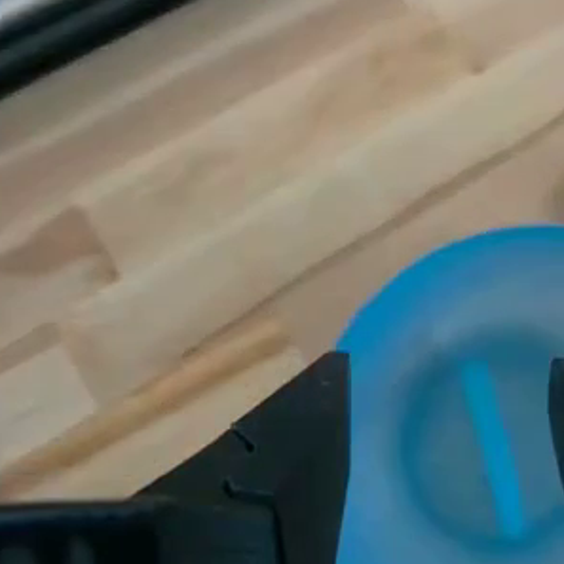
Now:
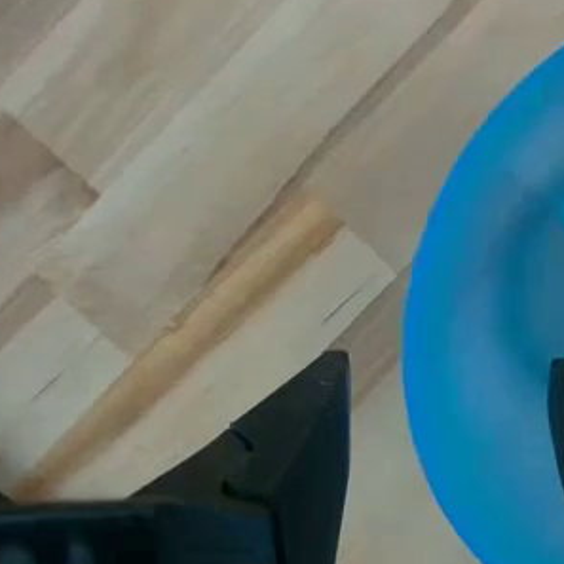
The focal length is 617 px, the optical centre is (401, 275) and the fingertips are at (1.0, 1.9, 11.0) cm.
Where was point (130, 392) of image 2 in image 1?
[87, 434]
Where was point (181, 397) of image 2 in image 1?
[127, 448]
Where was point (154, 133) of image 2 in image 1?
[176, 244]
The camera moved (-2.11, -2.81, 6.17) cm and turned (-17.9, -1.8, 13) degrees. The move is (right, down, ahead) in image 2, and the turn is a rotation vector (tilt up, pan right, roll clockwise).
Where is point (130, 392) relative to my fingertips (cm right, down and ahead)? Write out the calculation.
Match in image 1: (87, 434)
Lens distortion: small
Without the rotation = (87, 434) rotated by (17.9, 1.8, -13) degrees = (144, 299)
Disparity in y = 299 − 392 = -93 px
Pixels from centre = 299 − 275 = 24 px
Depth = (focal length × move down − pixels from centre × move ahead) ÷ disparity = (617 × (-2.81) − 24 × 6.17) ÷ (-93) = (-1733.77 − 148.08) ÷ (-93) = -1881.85 ÷ (-93) = 20.2 cm
Right of the camera = (x − centre x) × depth ÷ focal length = (130 − 401) × 20.2 ÷ 617 = -8.9 cm
Down from the camera = (y − centre y) × depth ÷ focal length = (392 − 275) × 20.2 ÷ 617 = 3.8 cm
Offset = (right, down, depth) − fingertips = (-8.9, 3.8, 20.2) − (1.0, 1.9, 11.0) = (-9.9, 1.9, 9.2) cm
Would closing now pinch that exact spot? no
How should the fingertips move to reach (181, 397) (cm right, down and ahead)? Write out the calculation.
Match in image 1: (127, 448)
Lens distortion: small
Without the rotation = (127, 448) rotated by (17.9, 1.8, -13) degrees = (185, 303)
Disparity in y = 303 − 397 = -94 px
Pixels from centre = 303 − 275 = 28 px
Depth = (focal length × move down − pixels from centre × move ahead) ÷ disparity = (617 × (-2.81) − 28 × 6.17) ÷ (-94) = (-1733.77 − 172.76) ÷ (-94) = -1906.53 ÷ (-94) = 20.3 cm
Right of the camera = (x − centre x) × depth ÷ focal length = (181 − 401) × 20.3 ÷ 617 = -7.2 cm
Down from the camera = (y − centre y) × depth ÷ focal length = (397 − 275) × 20.3 ÷ 617 = 4.0 cm
Offset = (right, down, depth) − fingertips = (-7.2, 4.0, 20.3) − (1.0, 1.9, 11.0) = (-8.2, 2.1, 9.3) cm
Would closing now pinch that exact spot? no
